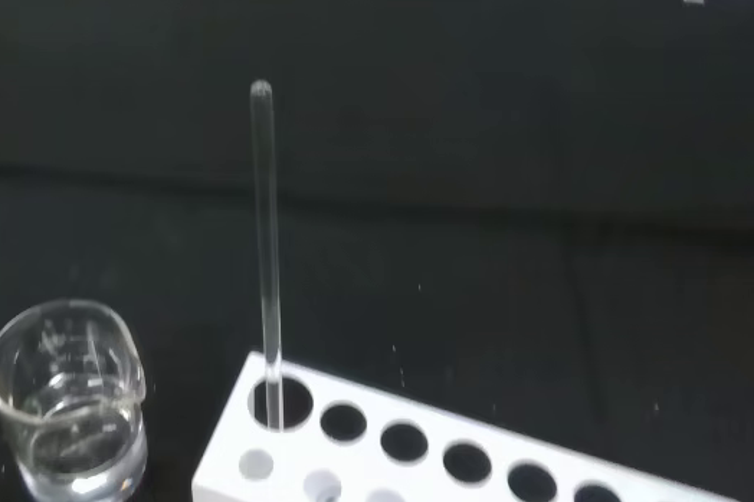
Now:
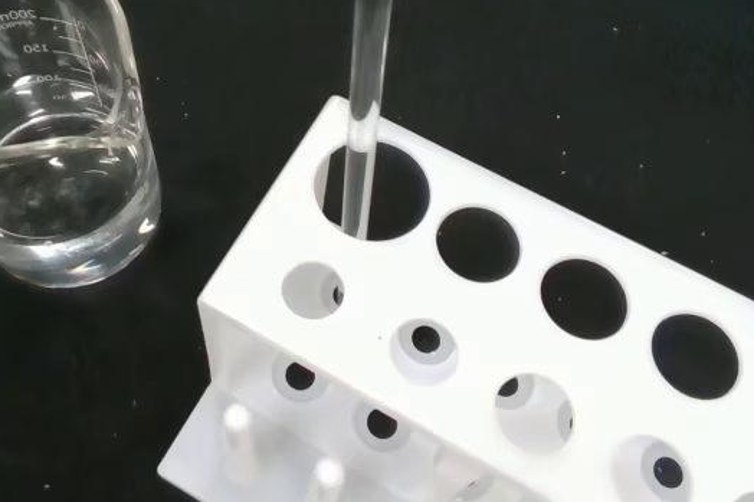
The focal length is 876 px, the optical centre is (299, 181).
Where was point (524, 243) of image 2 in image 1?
[368, 416]
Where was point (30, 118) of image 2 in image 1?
[63, 400]
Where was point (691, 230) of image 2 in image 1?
[490, 408]
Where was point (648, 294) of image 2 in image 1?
[438, 433]
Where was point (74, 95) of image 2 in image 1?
[89, 384]
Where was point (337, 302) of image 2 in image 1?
[270, 469]
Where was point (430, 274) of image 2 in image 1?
[319, 442]
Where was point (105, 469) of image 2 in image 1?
out of view
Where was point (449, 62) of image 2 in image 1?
[324, 324]
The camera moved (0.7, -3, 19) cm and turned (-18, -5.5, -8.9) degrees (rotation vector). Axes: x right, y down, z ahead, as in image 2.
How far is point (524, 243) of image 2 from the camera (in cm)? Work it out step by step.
Match in image 1: (368, 416)
Lens distortion: small
Corrected for the turn = (368, 416) rotated by (18, 5.5, 8.9) degrees = (435, 151)
Parallax in y = 151 − 243 = -92 px
Pixels from centre = 151 − 181 = -30 px
Depth = (focal length × move down − pixels from centre × move ahead) / parallax = (876 × (-3) − (-30) × 19) / (-92) = (-2628 − (-570)) / (-92) = -2058 / (-92) = 22.4 cm
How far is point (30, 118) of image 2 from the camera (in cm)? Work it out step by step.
Match in image 1: (63, 400)
Lens distortion: small
Corrected for the turn = (63, 400) rotated by (18, 5.5, 8.9) degrees = (147, 89)
Parallax in x = 147 − 30 = 117 px
Pixels from centre = 147 − 299 = -152 px
Depth = (focal length × move right − pixels from centre × move ahead) / parallax = (876 × 0.7 − (-152) × 19) / 117 = (613.2 − (-2888)) / 117 = 3501.2 / 117 = 29.9 cm
